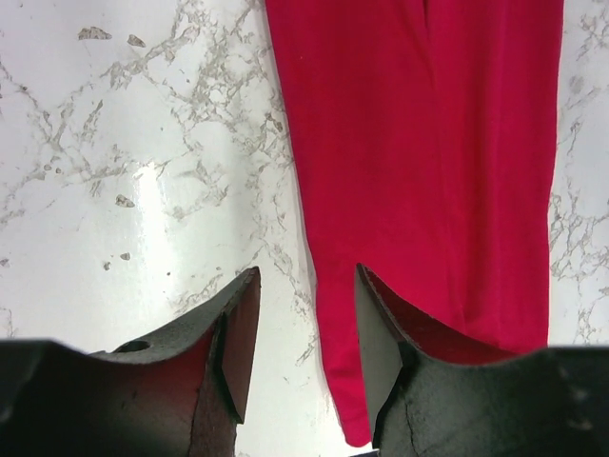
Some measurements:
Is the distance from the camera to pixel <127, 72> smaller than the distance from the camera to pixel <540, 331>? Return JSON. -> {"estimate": true}
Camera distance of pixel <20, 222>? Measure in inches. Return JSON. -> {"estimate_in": 8.3}
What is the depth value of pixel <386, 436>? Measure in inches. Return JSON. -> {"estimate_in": 3.5}
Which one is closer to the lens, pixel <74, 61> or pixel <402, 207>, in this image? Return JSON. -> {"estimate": "pixel <74, 61>"}
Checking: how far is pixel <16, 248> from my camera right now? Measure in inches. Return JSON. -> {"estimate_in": 8.4}
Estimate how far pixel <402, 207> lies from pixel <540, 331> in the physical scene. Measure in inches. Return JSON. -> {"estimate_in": 6.6}
